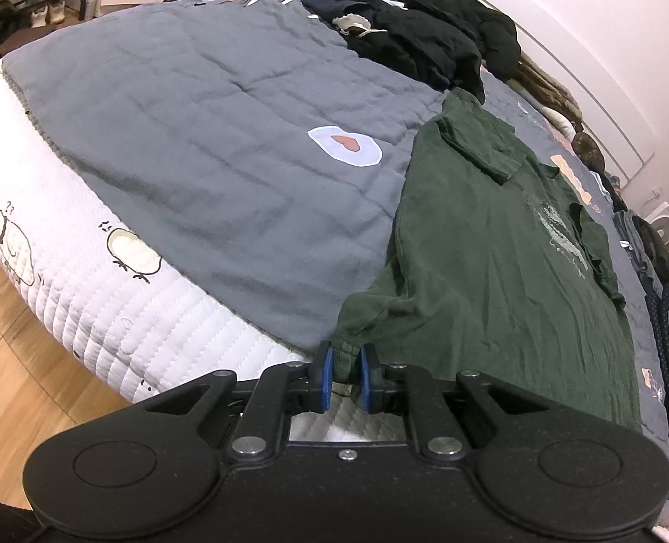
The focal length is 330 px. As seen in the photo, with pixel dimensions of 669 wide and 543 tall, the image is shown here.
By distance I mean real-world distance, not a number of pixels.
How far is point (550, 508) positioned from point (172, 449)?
0.238 ft

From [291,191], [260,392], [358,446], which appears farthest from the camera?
[291,191]

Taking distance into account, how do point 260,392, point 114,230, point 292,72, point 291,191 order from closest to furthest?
point 260,392 < point 114,230 < point 291,191 < point 292,72

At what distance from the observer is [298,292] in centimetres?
20.1

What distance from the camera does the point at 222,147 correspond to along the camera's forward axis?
0.743 feet

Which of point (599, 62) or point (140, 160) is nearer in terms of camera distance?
point (140, 160)

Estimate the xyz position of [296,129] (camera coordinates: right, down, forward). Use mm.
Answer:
(-33, -120, 265)

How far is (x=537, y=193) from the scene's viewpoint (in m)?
0.458

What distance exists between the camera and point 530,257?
319mm

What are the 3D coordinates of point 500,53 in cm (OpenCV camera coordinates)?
(70.9, -95.1, 109.3)

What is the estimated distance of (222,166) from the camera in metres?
0.219

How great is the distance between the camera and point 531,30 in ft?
3.933

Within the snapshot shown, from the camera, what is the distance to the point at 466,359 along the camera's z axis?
197 millimetres

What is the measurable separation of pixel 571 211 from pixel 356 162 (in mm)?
511

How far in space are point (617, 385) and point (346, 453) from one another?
0.435 meters

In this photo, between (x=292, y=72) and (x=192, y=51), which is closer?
(x=192, y=51)

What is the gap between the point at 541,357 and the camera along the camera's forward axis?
23.3 centimetres

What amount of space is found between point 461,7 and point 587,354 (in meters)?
1.564

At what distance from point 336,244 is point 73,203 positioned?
189 mm

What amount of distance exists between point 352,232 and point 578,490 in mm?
207

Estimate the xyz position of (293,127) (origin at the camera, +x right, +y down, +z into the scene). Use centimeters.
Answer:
(-3.6, -12.2, 26.6)

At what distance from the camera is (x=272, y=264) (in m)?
0.204

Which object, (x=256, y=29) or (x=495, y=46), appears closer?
(x=256, y=29)
